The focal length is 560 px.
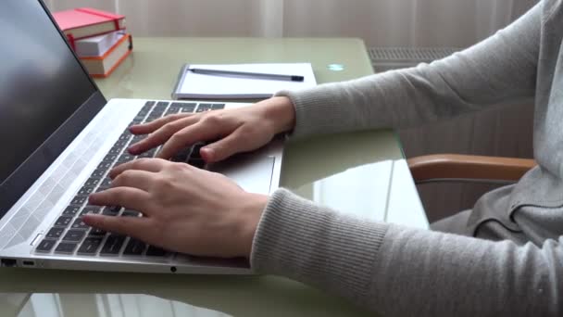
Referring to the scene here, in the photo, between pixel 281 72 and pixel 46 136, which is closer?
pixel 46 136

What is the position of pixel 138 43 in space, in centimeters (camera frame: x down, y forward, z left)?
(-25, 120, 31)

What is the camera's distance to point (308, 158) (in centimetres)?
70

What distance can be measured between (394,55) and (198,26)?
1.64ft

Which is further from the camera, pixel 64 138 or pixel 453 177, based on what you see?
pixel 453 177

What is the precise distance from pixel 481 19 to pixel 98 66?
95cm

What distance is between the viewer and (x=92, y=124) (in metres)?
0.76

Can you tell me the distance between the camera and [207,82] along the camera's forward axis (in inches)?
36.9

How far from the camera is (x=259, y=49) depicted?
116cm

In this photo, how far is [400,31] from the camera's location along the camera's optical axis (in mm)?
1425

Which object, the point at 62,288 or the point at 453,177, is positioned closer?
the point at 62,288

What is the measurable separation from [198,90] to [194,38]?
39 centimetres

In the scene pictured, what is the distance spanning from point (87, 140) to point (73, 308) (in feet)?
1.03

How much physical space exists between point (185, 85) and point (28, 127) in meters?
0.32

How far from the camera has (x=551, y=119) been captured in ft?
2.41

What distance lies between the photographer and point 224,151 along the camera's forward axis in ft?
2.13

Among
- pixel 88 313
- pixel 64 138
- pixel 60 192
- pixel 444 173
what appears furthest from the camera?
pixel 444 173

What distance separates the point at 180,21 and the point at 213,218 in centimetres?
98

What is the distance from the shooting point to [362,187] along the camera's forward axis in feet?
2.05

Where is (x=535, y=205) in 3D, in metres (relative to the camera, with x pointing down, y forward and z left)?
(0.06, 0.73, -0.33)

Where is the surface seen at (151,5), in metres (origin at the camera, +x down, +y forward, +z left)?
(-0.37, 1.35, 0.32)

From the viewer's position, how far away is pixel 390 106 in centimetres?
80

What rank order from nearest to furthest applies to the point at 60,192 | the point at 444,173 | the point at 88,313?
the point at 88,313 < the point at 60,192 < the point at 444,173
